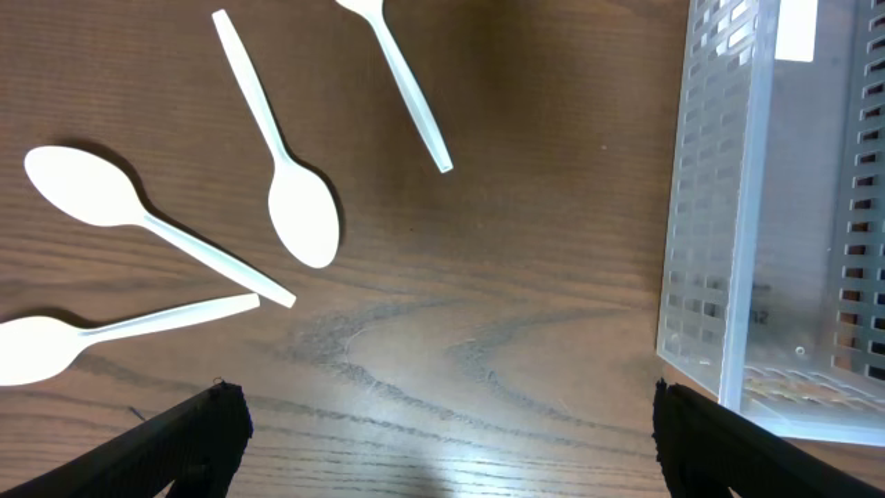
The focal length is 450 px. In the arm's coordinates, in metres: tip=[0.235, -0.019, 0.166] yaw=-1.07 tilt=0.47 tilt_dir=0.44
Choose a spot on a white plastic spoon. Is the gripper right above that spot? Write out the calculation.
White plastic spoon: pixel (42, 340)
Going straight down, the gripper lands at: (436, 309)
Error right in the image ≈ -0.238 m
Error up in the image ≈ -0.021 m
Image right, in the arm's axes = (cos(yaw), sin(yaw)) = (cos(-1.07), sin(-1.07)) = (0.480, -0.877)
Image up, in the arm's axes = (-sin(yaw), cos(yaw)) = (0.877, 0.480)
Move = error right × image right + error up × image up = -0.238 × (0.480, -0.877) + (-0.021) × (0.877, 0.480) = (-0.133, 0.199) m
New position = tip + move = (0.235, -0.019) + (-0.133, 0.199) = (0.102, 0.180) m
Length of the move = √((-0.133)² + 0.199²) = 0.239 m
Lined up (within 0.02 m)? 0.239 ≥ 0.02, so no
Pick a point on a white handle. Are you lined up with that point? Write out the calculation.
White handle: pixel (216, 260)
Going straight down, the gripper lands at: (436, 309)
Error right in the image ≈ -0.135 m
Error up in the image ≈ 0.028 m
Image right, in the arm's axes = (cos(yaw), sin(yaw)) = (cos(-1.07), sin(-1.07)) = (0.480, -0.877)
Image up, in the arm's axes = (-sin(yaw), cos(yaw)) = (0.877, 0.480)
Move = error right × image right + error up × image up = -0.135 × (0.480, -0.877) + 0.028 × (0.877, 0.480) = (-0.040, 0.132) m
New position = tip + move = (0.235, -0.019) + (-0.040, 0.132) = (0.195, 0.113) m
Length of the move = √((-0.040)² + 0.132²) = 0.138 m
Lined up (within 0.02 m)? 0.138 ≥ 0.02, so no
